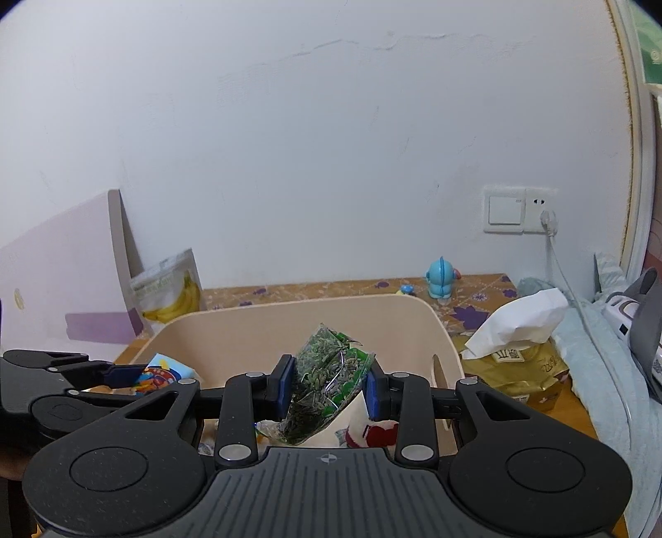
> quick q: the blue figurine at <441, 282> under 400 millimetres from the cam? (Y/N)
N
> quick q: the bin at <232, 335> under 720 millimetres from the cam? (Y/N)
Y
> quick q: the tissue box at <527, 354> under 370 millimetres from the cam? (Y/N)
Y
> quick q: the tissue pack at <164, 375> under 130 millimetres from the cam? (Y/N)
N
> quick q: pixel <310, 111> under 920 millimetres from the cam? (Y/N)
Y
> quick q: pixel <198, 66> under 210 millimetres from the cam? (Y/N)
N
